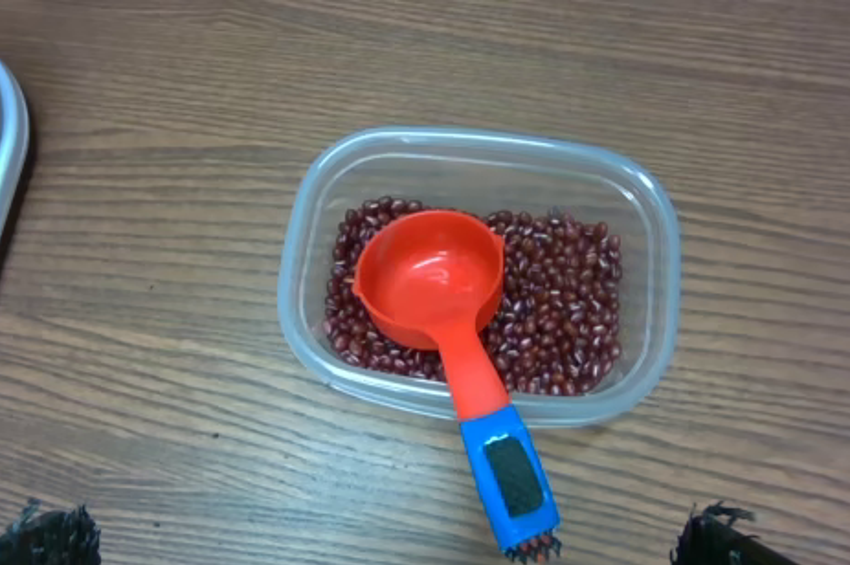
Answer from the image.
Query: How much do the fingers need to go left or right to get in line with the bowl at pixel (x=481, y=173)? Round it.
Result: 4 centimeters to the right
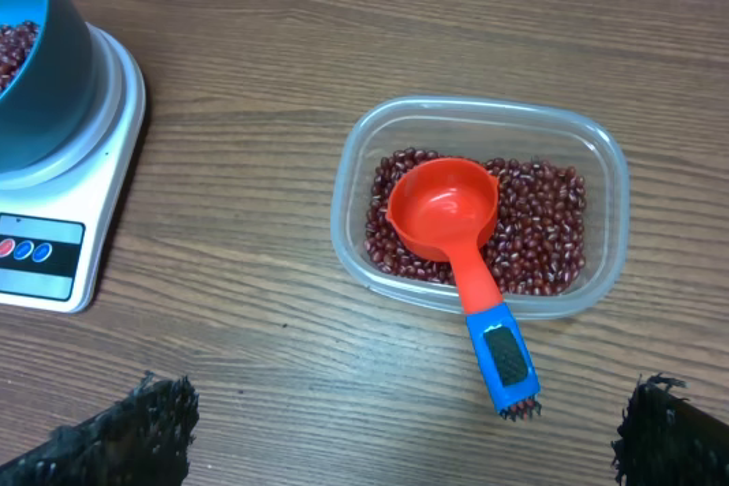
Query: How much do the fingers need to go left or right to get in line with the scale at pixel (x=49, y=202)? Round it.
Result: 26 centimeters to the left
